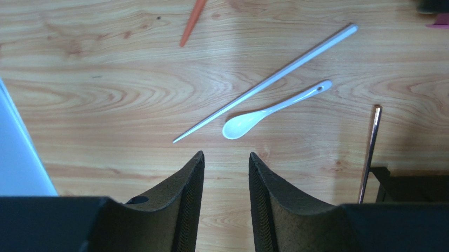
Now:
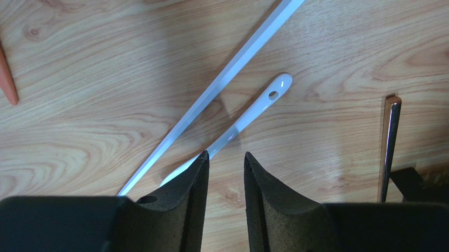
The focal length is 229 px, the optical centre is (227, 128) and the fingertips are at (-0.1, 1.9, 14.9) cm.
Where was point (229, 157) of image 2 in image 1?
[275, 120]
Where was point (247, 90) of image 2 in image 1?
[301, 77]
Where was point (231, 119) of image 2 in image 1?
[287, 93]
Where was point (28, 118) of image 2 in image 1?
[179, 56]
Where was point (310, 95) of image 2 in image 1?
[334, 91]
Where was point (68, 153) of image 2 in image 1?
[183, 86]
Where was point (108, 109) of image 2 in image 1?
[224, 65]
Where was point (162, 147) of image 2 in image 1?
[238, 100]
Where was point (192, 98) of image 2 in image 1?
[271, 72]
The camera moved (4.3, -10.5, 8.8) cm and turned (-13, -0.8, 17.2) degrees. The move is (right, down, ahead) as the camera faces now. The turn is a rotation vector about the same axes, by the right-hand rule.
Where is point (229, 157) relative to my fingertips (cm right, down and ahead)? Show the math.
Same point in image 1: (275, 120)
Lens distortion: small
Without the rotation = (275, 120) rotated by (13, 0.8, -17.2) degrees = (268, 52)
Disparity in y = 52 - 157 = -105 px
Pixels from centre = 52 - 128 = -76 px
Depth = (focal length · move down - pixels from centre · move ahead) / disparity = (229 · (-10.5) - (-76) · 8.8) / (-105) = (-2404.5 - (-668.8)) / (-105) = -1735.7 / (-105) = 16.5 cm
Right of the camera = (x - centre x) · depth / focal length = (229 - 227) · 16.5 / 229 = 0.1 cm
Down from the camera = (y - centre y) · depth / focal length = (157 - 128) · 16.5 / 229 = 2.1 cm
Offset = (right, down, depth) - fingertips = (0.1, 2.1, 16.5) - (-0.1, 1.9, 14.9) = (0.2, 0.2, 1.6) cm
Between the fingers? maybe
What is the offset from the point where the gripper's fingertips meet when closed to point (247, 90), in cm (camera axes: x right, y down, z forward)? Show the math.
Same point in image 1: (301, 77)
Lens distortion: small
Without the rotation = (301, 77) rotated by (13, 0.8, -17.2) degrees = (283, -4)
Disparity in y = -4 - 90 = -94 px
Pixels from centre = -4 - 128 = -132 px
Depth = (focal length · move down - pixels from centre · move ahead) / disparity = (229 · (-10.5) - (-132) · 8.8) / (-94) = (-2404.5 - (-1161.6)) / (-94) = -1242.9 / (-94) = 13.2 cm
Right of the camera = (x - centre x) · depth / focal length = (247 - 227) · 13.2 / 229 = 1.2 cm
Down from the camera = (y - centre y) · depth / focal length = (90 - 128) · 13.2 / 229 = -2.2 cm
Offset = (right, down, depth) - fingertips = (1.2, -2.2, 13.2) - (-0.1, 1.9, 14.9) = (1.3, -4.1, -1.7) cm
Between the fingers? no
